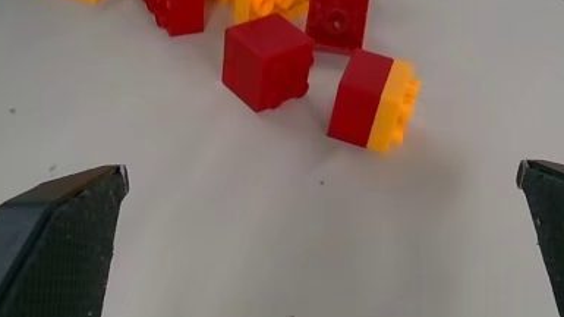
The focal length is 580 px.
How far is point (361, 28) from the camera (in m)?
0.310
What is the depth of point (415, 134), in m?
0.279
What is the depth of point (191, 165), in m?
0.245
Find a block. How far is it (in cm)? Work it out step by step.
Position in the image: (268, 55)
Opposite edges: (268, 16), (268, 107)
Span in pixels = 107 − 16 = 91 px
Physical span ≈ 4.3 cm
Depth = focal length × physical span ÷ span in pixels = 580 × 4.3 ÷ 91 = 27.4 cm
